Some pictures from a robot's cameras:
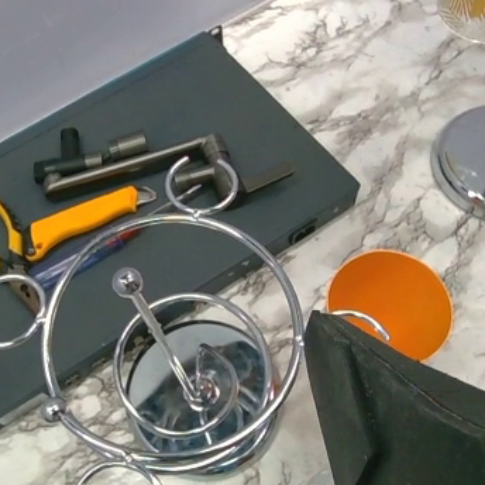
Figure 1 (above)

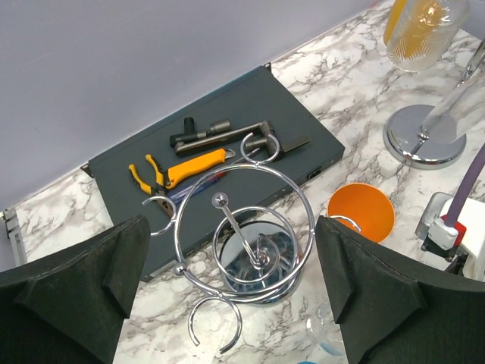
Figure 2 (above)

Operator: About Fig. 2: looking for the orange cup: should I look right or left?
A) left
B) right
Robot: B) right
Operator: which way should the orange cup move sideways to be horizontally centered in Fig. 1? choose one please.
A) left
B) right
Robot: A) left
